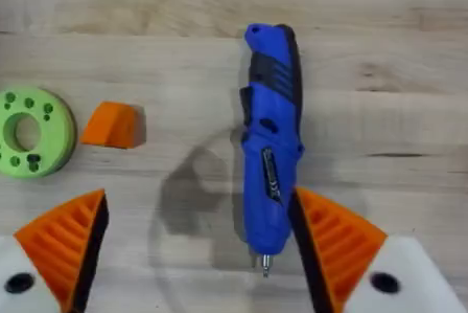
> Where along the depth axis is the blue screwdriver near <270, 95>, counting from the camera?
(1) 0.140 metres
(2) 0.091 metres
(3) 0.331 metres
(4) 0.215 metres
(3)
> Check whether the width of the blue screwdriver near <270, 95> is under 0.02 metres.
(1) Yes
(2) No
(2)
> wondering how long the blue screwdriver near <270, 95> is
(1) 0.111 metres
(2) 0.200 metres
(2)
